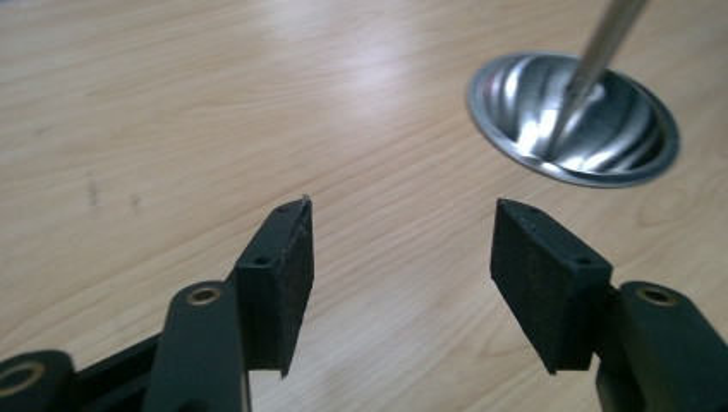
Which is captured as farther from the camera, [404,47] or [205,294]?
[404,47]

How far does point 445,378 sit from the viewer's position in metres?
0.16

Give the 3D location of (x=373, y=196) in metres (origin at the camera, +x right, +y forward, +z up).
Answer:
(0.005, 0.221, 0.006)

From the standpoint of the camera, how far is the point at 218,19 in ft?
1.10

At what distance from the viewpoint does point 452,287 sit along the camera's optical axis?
0.19m

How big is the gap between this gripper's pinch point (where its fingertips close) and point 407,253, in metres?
0.09

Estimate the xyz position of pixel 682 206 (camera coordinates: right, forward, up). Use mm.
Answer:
(191, 222, 0)

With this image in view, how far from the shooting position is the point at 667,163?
0.24 meters

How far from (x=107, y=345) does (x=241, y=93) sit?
0.600ft

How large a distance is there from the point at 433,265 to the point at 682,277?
13.1cm

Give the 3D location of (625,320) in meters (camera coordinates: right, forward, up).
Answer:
(0.044, 0.062, -0.019)

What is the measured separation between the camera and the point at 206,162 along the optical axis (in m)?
0.23

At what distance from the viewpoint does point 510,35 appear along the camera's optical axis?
333 millimetres

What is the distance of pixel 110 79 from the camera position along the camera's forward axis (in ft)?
0.92

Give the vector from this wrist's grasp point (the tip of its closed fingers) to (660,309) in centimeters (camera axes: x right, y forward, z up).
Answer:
(4.0, -5.2, -1.0)

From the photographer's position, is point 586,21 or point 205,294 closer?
point 205,294

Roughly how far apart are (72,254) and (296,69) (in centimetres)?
19.4

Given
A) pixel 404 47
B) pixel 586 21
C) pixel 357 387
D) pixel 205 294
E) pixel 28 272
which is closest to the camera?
pixel 205 294

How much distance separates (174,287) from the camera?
0.603 ft

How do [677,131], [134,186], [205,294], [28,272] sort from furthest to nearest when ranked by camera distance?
1. [677,131]
2. [134,186]
3. [28,272]
4. [205,294]

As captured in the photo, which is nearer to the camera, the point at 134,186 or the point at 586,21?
the point at 134,186

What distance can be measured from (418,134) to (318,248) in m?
0.11

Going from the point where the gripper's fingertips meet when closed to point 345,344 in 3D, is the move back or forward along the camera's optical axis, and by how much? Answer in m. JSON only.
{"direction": "forward", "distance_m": 0.056}

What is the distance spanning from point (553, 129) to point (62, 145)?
0.32m

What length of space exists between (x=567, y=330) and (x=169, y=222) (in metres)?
0.20

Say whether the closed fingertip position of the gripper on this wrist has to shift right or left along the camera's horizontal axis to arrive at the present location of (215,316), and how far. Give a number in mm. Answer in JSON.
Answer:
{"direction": "left", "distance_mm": 35}

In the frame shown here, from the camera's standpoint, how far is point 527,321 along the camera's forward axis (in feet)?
0.28
